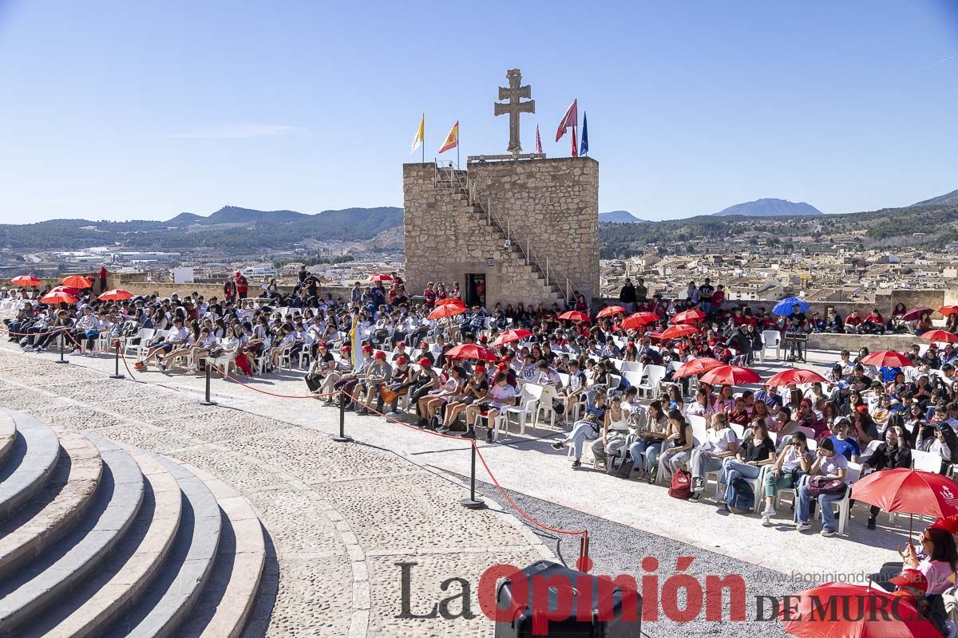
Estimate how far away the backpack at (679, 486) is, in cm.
941.4
